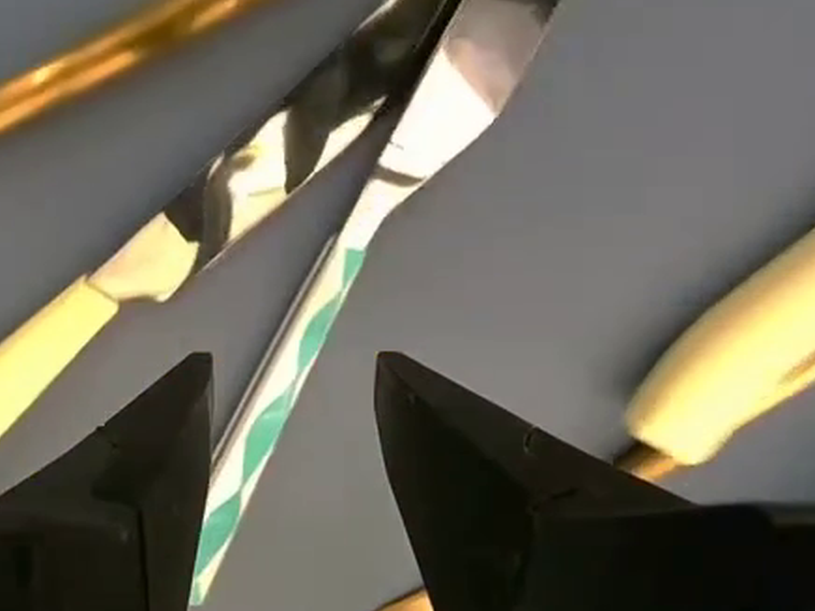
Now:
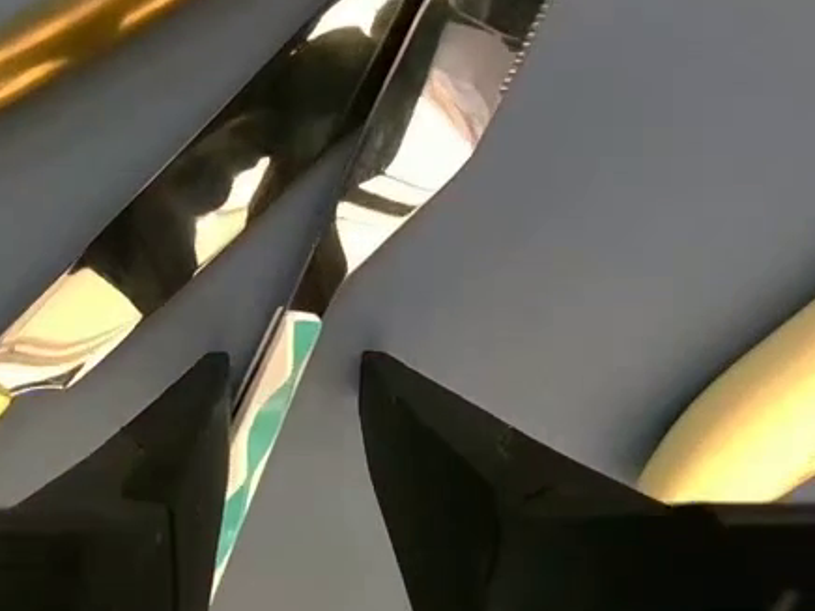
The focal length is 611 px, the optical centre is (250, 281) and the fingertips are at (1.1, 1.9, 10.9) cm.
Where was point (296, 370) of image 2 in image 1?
[343, 289]
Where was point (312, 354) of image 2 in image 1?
[356, 278]
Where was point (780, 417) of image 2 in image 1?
[758, 343]
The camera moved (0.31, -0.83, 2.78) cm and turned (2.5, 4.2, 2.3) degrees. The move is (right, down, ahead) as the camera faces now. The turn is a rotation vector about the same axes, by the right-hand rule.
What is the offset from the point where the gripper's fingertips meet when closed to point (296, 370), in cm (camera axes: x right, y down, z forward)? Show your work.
Same point in image 1: (343, 289)
Lens distortion: small
Corrected for the turn = (343, 289) rotated by (-2.5, -4.2, -2.3) degrees = (298, 313)
Parallax in y = 313 − 370 = -57 px
Pixels from centre = 313 − 281 = 32 px
Depth = (focal length × move down − pixels from centre × move ahead) ÷ parallax = (611 × (-0.83) − 32 × 2.78) ÷ (-57) = (-507.13 − 88.96) ÷ (-57) = -596.09 ÷ (-57) = 10.5 cm
Right of the camera = (x − centre x) × depth ÷ focal length = (296 − 250) × 10.5 ÷ 611 = 0.8 cm
Down from the camera = (y − centre y) × depth ÷ focal length = (370 − 281) × 10.5 ÷ 611 = 1.5 cm
Offset = (right, down, depth) − fingertips = (0.8, 1.5, 10.5) − (1.1, 1.9, 10.9) = (-0.3, -0.4, -0.4) cm
Is that point where the fingertips would close? yes
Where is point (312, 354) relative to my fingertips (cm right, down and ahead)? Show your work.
Same point in image 1: (356, 278)
Lens distortion: small
Corrected for the turn = (356, 278) rotated by (-2.5, -4.2, -2.3) degrees = (311, 301)
Parallax in y = 301 − 354 = -53 px
Pixels from centre = 301 − 281 = 20 px
Depth = (focal length × move down − pixels from centre × move ahead) ÷ parallax = (611 × (-0.83) − 20 × 2.78) ÷ (-53) = (-507.13 − 55.6) ÷ (-53) = -562.73 ÷ (-53) = 10.6 cm
Right of the camera = (x − centre x) × depth ÷ focal length = (312 − 250) × 10.6 ÷ 611 = 1.1 cm
Down from the camera = (y − centre y) × depth ÷ focal length = (354 − 281) × 10.6 ÷ 611 = 1.3 cm
Offset = (right, down, depth) − fingertips = (1.1, 1.3, 10.6) − (1.1, 1.9, 10.9) = (0.0, -0.6, -0.3) cm
Is that point where the fingertips would close? yes
